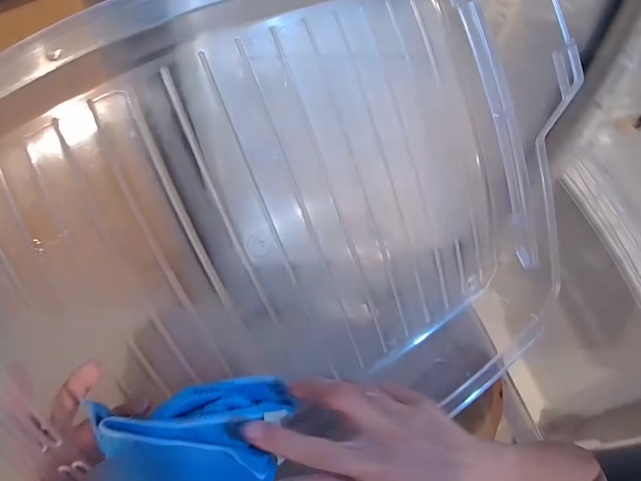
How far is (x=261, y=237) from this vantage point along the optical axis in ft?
4.57

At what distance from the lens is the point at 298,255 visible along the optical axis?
1.35 metres

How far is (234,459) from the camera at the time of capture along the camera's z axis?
8.44 inches

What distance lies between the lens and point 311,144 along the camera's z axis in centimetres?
103.8

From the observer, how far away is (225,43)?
96.0cm

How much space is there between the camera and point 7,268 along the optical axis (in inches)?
6.59

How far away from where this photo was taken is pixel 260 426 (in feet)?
0.64

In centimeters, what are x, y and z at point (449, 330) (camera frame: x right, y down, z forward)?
(11.6, 8.3, 32.8)

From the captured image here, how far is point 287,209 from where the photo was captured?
1.25 meters

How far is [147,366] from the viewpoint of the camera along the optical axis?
19.17 inches
